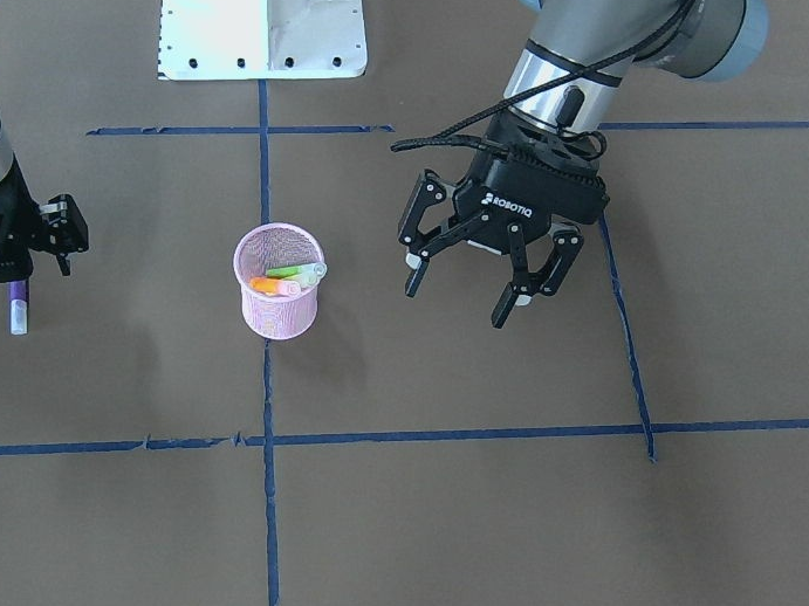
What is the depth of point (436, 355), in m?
0.882
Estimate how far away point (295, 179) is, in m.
0.967
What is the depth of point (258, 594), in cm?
77.3
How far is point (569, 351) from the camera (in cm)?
88.6
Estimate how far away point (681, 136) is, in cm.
101.7
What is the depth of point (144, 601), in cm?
76.5
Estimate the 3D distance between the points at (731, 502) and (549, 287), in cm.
34.3
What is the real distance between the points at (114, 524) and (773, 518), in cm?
66.1
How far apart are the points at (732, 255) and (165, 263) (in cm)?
66.3
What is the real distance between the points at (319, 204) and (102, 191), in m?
0.256
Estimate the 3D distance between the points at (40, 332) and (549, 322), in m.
0.562
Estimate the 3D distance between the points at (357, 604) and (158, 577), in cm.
19.2
